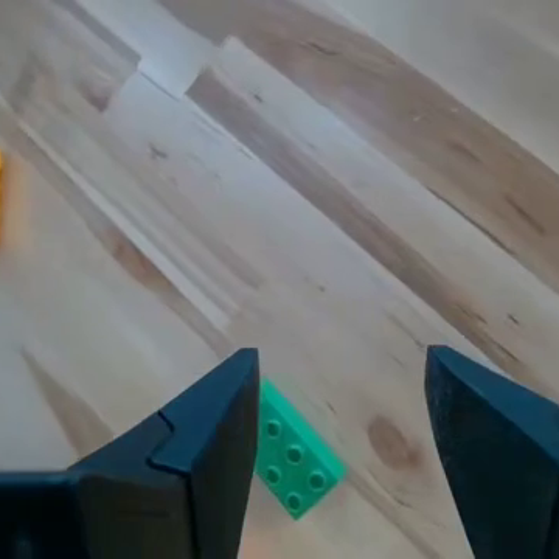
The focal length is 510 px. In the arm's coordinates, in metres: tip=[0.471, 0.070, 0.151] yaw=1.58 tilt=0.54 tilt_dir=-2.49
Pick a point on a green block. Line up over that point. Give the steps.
Green block: at (294, 452)
Spot straight below the gripper: (427, 337)
Offset right in the picture ≈ -0.063 m
Offset up in the picture ≈ -0.057 m
Picture right, in the arm's axes = (cos(yaw), sin(yaw)) = (cos(1.58), sin(1.58)) = (-0.009, 1.000)
Picture up, in the arm's axes = (-sin(yaw), cos(yaw)) = (-1.000, -0.009)
Move = offset right × picture right + offset up × picture up = -0.063 × (-0.009, 1.000) + (-0.057) × (-1.000, -0.009) = (0.058, -0.062) m
New position = tip + move = (0.471, 0.070) + (0.058, -0.062) = (0.529, 0.008) m
Length of the move = √(0.058² + (-0.062)²) = 0.085 m
Already lined up (within 0.02 m)? 0.085 ≥ 0.02, so no
